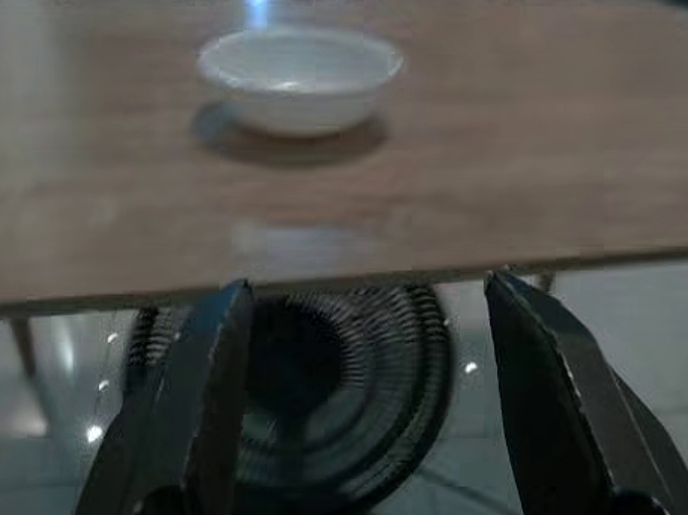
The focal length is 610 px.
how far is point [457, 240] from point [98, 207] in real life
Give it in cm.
21.7 centimeters
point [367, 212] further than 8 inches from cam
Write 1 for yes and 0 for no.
1
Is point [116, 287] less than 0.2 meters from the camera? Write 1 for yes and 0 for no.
0
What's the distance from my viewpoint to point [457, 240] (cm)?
36.3 centimeters
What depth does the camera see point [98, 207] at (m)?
0.372 meters
